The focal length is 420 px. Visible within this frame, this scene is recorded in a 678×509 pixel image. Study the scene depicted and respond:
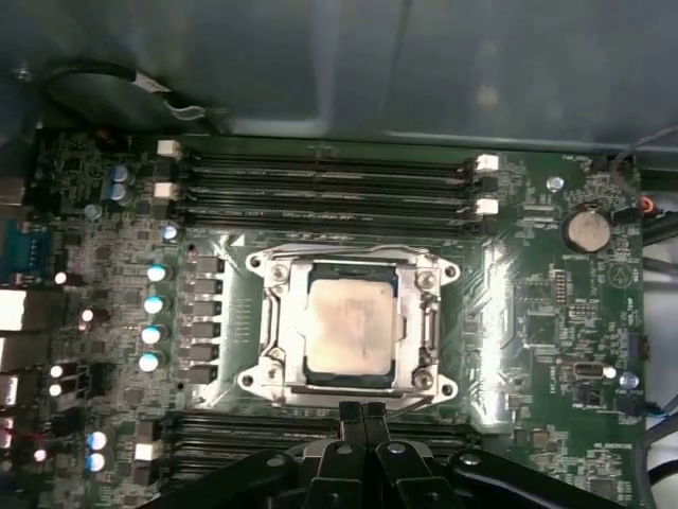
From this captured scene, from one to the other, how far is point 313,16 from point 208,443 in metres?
0.179

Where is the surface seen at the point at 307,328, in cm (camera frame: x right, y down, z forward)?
(-1.3, 3.2, 19.4)

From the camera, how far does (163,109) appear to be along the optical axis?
0.188 meters

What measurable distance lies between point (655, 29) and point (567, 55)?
2.3cm

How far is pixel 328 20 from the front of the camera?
0.125 metres

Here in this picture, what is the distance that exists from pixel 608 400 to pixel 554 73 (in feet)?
0.499

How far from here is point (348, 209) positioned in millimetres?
205

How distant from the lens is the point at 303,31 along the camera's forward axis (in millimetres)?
131

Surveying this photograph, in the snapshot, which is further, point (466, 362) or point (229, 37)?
point (466, 362)

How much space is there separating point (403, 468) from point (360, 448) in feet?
0.046

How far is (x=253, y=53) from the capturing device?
14.7 centimetres

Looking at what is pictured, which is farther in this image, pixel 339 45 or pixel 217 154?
pixel 217 154

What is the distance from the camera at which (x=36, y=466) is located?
19.3cm

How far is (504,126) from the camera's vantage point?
19.0 cm

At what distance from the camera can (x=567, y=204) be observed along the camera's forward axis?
8.17 inches

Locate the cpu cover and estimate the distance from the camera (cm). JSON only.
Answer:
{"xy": [433, 319], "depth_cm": 19.5}

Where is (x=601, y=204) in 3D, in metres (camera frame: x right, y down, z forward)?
(0.132, -0.027, 0.208)

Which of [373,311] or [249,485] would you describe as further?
[373,311]
